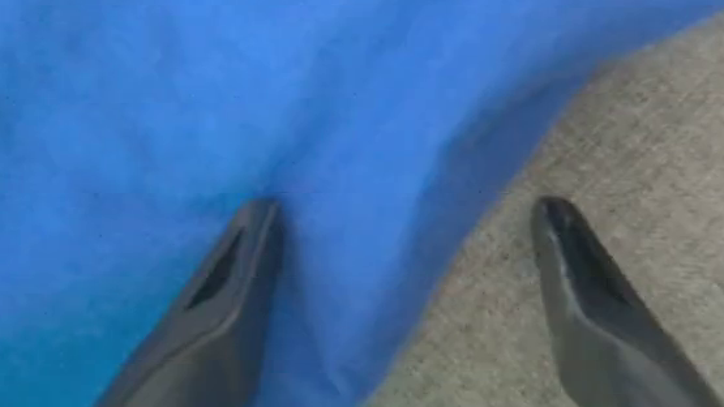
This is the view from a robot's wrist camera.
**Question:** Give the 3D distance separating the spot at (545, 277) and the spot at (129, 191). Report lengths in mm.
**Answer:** I get 66 millimeters.

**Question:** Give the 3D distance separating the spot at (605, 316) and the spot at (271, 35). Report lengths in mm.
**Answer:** I get 65 millimeters.

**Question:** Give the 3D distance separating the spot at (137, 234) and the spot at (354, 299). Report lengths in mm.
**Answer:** I get 36 millimeters.

